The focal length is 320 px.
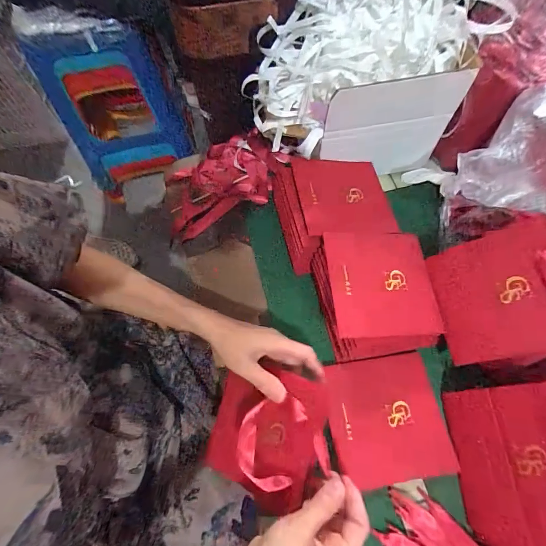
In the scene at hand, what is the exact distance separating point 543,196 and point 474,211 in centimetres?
13.0

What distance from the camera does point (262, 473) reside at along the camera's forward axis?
350 millimetres

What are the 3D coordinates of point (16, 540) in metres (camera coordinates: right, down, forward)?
(-0.195, 0.204, 0.243)

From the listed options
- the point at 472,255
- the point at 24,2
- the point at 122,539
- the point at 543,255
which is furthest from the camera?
the point at 24,2

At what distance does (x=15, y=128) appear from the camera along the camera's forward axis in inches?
44.50

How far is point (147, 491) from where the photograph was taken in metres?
0.479

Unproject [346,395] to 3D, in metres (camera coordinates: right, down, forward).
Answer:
(0.093, 0.154, 0.403)

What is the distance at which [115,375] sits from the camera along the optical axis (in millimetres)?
463

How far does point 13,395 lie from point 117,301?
157 mm

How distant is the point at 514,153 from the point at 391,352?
267mm

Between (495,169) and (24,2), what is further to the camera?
(24,2)

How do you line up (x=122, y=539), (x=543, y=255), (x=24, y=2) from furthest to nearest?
(x=24, y=2) → (x=122, y=539) → (x=543, y=255)

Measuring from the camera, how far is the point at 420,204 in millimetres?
514

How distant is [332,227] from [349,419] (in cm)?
24.6

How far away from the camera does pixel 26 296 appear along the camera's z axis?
310 millimetres

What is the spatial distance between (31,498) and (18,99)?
127.8cm

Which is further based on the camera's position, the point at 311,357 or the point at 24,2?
the point at 24,2

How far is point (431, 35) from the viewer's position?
0.397 meters

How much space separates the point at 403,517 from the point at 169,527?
1.101 feet

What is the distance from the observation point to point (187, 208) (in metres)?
0.545

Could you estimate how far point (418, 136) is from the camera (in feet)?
1.561

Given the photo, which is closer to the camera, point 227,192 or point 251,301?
point 251,301

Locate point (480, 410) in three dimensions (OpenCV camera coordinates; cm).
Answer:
(23.3, 15.5, 36.0)
